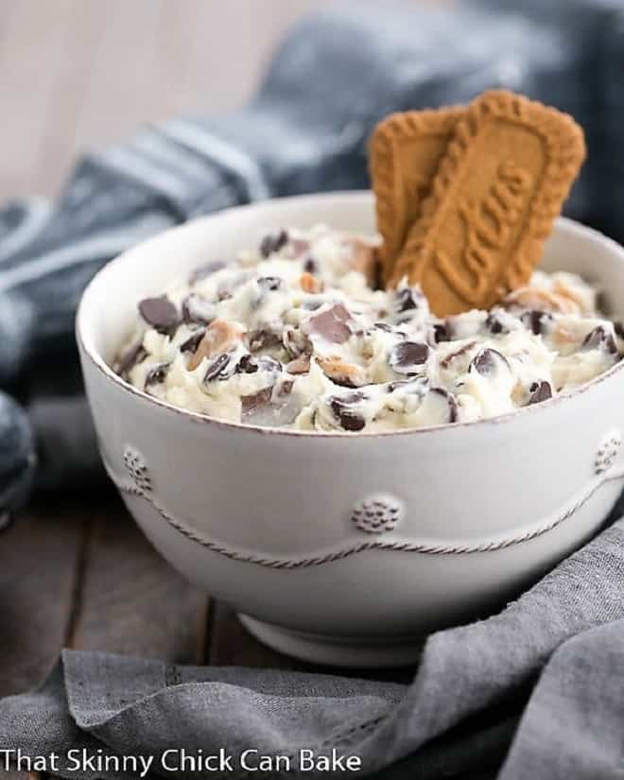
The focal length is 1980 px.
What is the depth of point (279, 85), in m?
0.744
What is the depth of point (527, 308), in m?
0.539
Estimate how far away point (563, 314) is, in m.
0.536
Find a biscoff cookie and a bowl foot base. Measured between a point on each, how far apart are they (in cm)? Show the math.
Biscoff cookie: pixel (491, 202), depth ~ 55.6 cm
Bowl foot base: pixel (335, 646), depth ~ 53.1 cm
Gap across the image ~ 12.9 cm
Depth gap = 55.6 - 53.1 = 2.5 cm
Distance = sqrt(gap across the image**2 + depth gap**2) = sqrt(12.9**2 + 2.5**2) = 13.1 cm
